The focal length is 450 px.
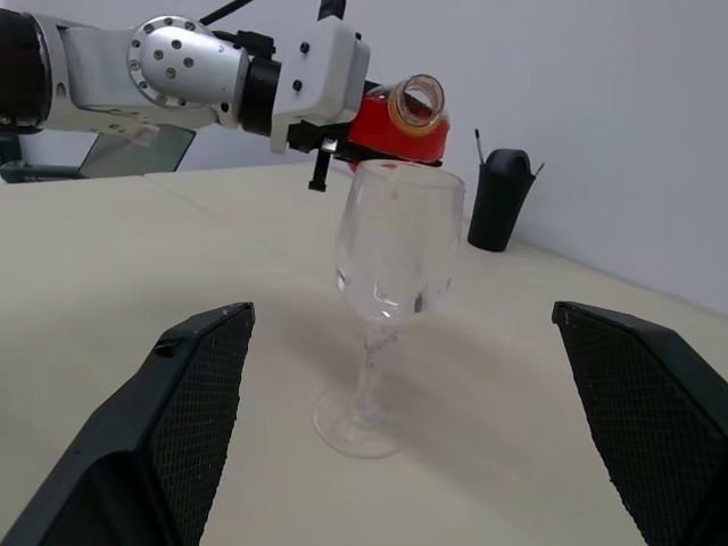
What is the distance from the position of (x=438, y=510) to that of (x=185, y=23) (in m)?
0.315

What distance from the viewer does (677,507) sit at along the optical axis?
0.065 meters

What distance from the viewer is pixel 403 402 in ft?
1.112

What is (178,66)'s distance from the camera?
0.254 m

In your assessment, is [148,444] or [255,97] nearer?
[148,444]

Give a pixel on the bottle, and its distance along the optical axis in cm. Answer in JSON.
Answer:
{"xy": [400, 120], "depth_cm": 27.6}

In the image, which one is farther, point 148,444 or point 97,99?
point 97,99

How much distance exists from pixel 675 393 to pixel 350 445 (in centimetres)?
25.2

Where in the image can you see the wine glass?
(393, 300)

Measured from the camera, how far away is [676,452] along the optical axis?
6.5 centimetres

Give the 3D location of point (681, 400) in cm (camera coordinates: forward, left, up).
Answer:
(6.5, -4.7, -1.9)

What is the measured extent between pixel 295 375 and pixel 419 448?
0.107m

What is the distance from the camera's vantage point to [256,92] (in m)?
0.269

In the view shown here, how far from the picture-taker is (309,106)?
0.741 ft

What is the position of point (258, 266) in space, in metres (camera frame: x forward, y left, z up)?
(0.499, 0.110, 0.006)

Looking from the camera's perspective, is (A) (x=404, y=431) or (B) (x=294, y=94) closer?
(B) (x=294, y=94)

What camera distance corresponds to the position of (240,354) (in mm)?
97

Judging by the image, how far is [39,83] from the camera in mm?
250

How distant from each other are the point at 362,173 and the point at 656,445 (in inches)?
7.73
